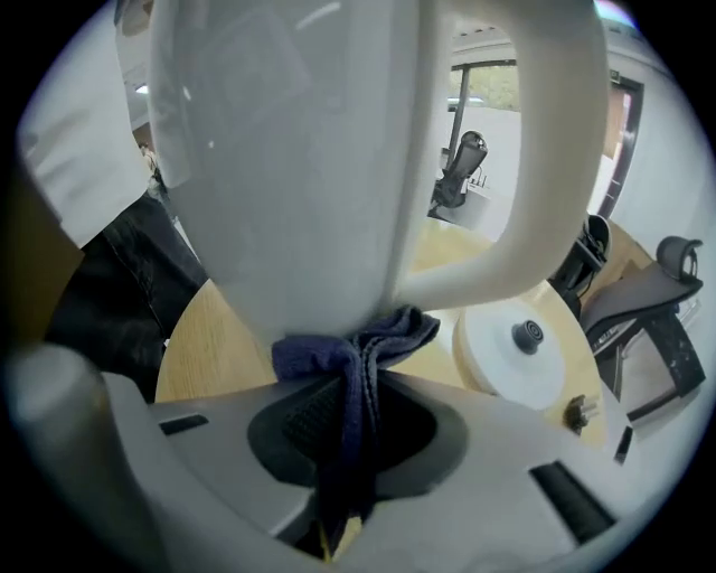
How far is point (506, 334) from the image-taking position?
0.133 meters

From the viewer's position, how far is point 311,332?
0.103 metres

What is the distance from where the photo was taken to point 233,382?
0.110 m

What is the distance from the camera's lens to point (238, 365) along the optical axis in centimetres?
12.2

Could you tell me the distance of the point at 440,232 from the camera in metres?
0.315

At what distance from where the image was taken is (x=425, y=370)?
127 mm

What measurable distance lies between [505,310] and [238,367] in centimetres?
27.9

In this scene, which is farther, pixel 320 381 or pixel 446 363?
pixel 446 363

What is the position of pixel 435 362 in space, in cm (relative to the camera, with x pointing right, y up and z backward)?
(6.6, -7.0, -13.2)

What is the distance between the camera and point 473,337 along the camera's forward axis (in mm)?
136

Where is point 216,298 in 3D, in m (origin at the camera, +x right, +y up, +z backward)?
(-0.184, -0.020, -0.175)

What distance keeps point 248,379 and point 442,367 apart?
0.165 metres

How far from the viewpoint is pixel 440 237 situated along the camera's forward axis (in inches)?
11.68

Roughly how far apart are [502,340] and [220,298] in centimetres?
31.9

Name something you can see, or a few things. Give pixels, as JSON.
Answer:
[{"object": "dark blue cloth", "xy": [349, 349]}, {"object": "handle", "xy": [559, 134]}]

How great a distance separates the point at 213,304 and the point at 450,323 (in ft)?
0.905

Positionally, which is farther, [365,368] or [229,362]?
[229,362]

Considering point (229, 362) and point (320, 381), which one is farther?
point (229, 362)
